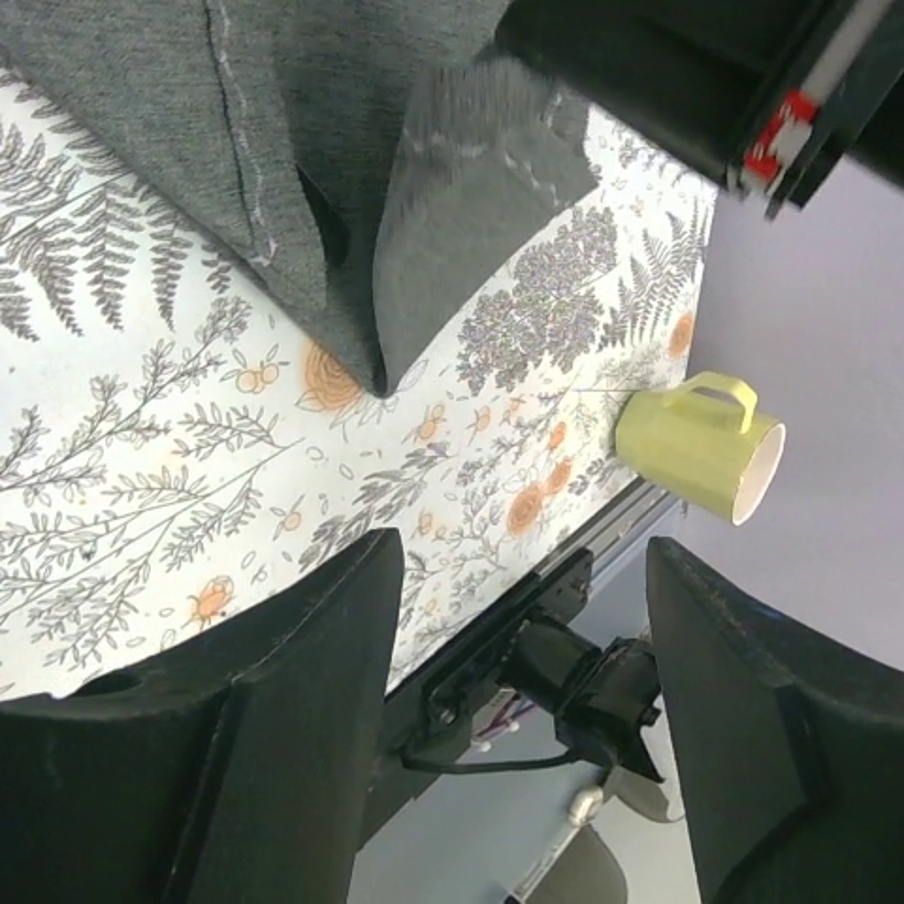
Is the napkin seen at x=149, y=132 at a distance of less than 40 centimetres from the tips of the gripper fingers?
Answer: yep
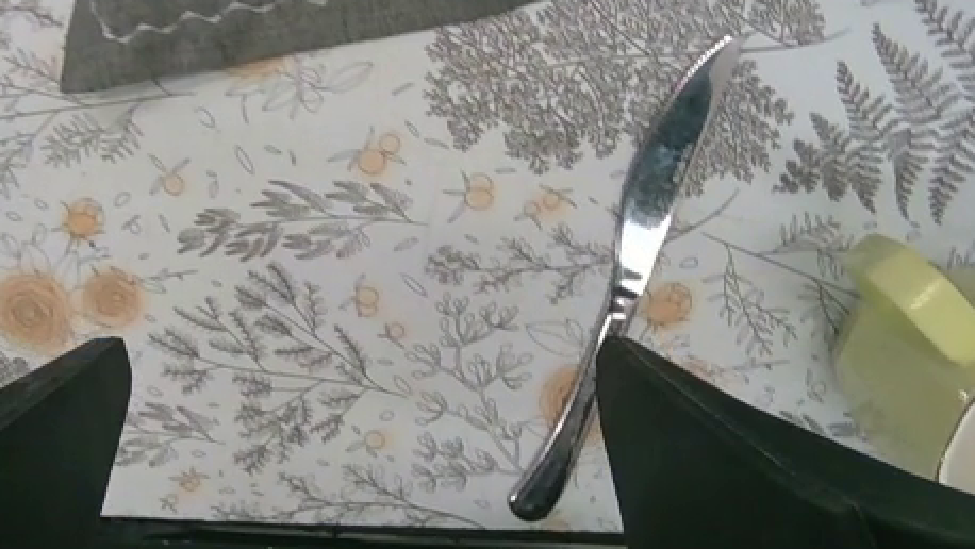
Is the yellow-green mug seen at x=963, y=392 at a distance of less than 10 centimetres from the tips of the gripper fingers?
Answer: nope
